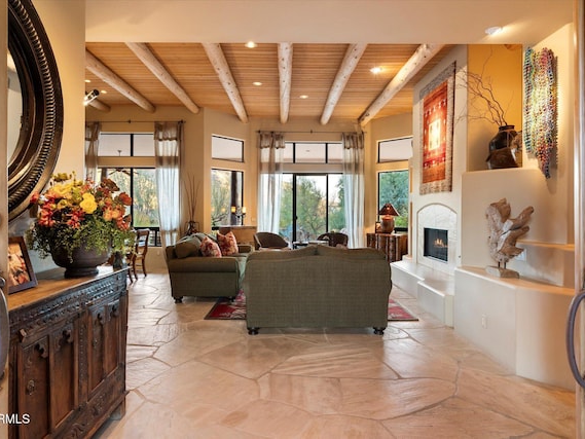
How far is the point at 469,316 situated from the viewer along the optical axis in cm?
369

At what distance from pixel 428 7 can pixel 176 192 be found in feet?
21.0

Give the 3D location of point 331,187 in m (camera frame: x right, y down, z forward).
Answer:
(1.05, -0.87, 9.58)

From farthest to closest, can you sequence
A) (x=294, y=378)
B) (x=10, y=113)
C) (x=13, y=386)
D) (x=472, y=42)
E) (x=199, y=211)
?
1. (x=199, y=211)
2. (x=472, y=42)
3. (x=294, y=378)
4. (x=10, y=113)
5. (x=13, y=386)

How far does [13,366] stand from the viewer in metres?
1.30

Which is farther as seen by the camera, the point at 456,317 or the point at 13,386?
the point at 456,317

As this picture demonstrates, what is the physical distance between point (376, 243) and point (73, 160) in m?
7.01

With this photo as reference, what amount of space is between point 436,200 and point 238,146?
17.3ft

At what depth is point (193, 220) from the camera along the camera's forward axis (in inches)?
319

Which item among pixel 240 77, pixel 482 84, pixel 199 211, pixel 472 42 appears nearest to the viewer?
pixel 472 42

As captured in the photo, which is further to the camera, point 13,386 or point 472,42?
point 472,42

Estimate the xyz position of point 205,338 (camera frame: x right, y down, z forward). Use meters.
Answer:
(-0.92, 1.25, 3.67)

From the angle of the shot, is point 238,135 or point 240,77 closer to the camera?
point 240,77

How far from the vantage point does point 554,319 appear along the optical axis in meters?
2.79

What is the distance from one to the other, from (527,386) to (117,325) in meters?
2.99

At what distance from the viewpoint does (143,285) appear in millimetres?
6331

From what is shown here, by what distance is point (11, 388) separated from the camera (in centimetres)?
129

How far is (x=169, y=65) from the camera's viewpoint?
5.55 meters

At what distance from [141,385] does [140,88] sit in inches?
234

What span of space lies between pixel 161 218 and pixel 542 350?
23.6 feet

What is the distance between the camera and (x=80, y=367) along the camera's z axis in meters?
1.74

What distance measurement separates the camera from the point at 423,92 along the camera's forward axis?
6.32 m

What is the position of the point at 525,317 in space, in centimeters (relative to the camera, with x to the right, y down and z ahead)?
(191, 80, 293)
